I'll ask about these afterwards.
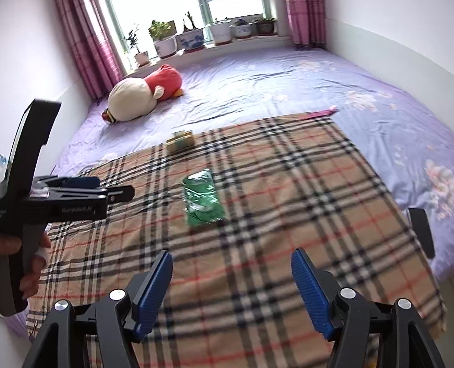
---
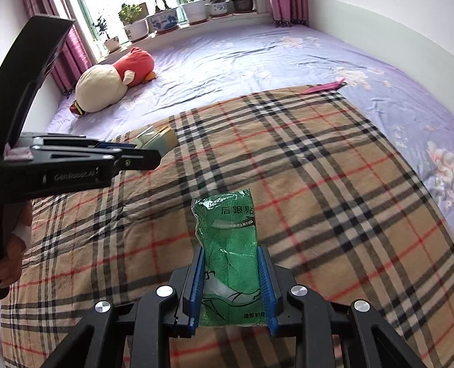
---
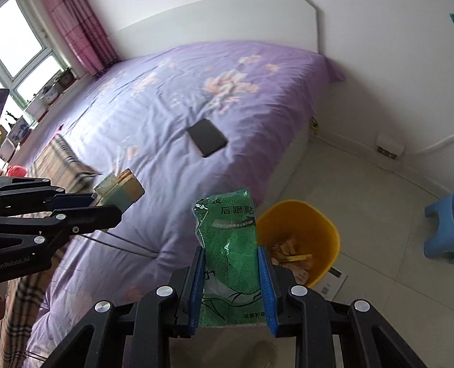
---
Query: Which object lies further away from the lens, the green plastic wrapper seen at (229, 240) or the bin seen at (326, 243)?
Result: the bin
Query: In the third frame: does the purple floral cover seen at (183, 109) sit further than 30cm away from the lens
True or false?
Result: true
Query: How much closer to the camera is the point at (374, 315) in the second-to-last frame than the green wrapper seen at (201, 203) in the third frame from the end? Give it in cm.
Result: 20.3cm
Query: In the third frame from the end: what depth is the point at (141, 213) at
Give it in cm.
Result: approximately 27.5cm
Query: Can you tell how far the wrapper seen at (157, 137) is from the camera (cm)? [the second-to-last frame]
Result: approximately 18.4cm
